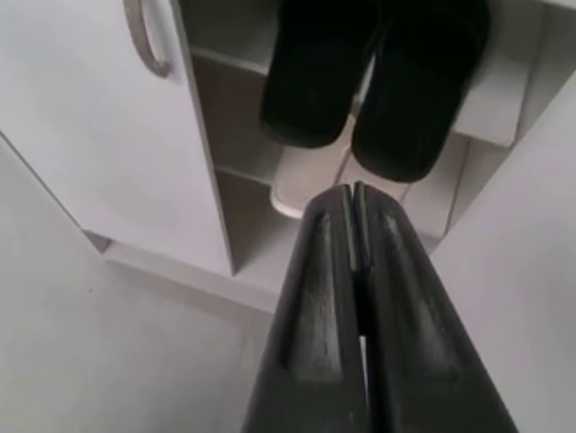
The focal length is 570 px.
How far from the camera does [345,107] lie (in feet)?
1.767

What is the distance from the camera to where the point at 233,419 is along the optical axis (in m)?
1.007

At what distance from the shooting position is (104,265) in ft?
3.718

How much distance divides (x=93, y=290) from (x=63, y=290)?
59 millimetres

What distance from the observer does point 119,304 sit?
1.094 metres

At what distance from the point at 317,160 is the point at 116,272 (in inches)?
21.71

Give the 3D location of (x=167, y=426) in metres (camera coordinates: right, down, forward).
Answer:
(-0.214, 0.374, 1.010)

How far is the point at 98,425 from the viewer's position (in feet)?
3.331

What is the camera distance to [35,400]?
103.4 cm

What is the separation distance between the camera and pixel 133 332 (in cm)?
107.6

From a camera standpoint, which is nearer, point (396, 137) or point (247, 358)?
point (396, 137)

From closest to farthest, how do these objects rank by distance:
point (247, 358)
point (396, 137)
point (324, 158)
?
point (396, 137) < point (324, 158) < point (247, 358)

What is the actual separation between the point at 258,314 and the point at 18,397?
45.6 centimetres

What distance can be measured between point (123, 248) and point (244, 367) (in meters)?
0.330

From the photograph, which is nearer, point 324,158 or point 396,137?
point 396,137

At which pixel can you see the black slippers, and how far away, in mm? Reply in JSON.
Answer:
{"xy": [386, 51], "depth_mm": 543}

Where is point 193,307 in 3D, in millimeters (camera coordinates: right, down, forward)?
(-177, 172, 1080)

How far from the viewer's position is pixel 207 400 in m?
1.022
